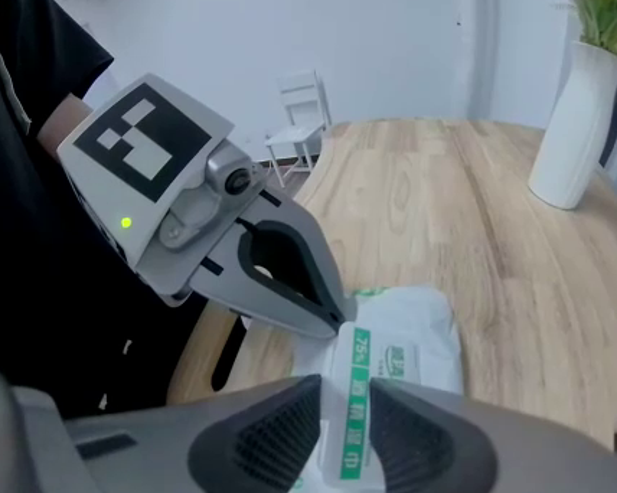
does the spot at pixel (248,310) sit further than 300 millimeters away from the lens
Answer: Nope
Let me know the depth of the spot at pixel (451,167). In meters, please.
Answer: About 0.330 meters
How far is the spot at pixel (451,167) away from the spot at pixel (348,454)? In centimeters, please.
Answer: About 42.9 centimeters
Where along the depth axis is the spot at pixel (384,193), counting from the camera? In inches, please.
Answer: About 12.8 inches
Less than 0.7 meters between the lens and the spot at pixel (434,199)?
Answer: Yep
